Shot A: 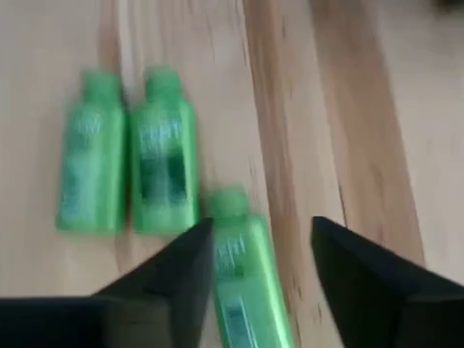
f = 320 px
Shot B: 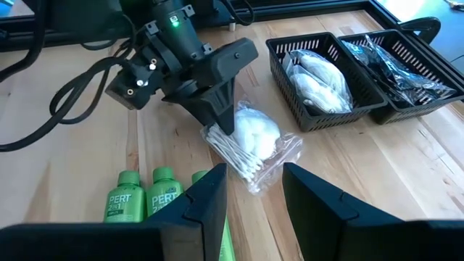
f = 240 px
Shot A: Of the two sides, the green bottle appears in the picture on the left.
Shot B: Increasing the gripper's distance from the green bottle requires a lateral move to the right.
